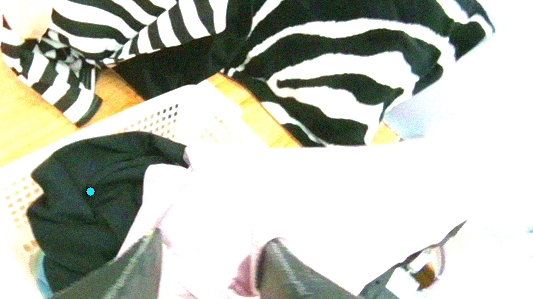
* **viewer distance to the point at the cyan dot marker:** 41.9 centimetres
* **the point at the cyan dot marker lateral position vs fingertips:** 12.9 centimetres to the left
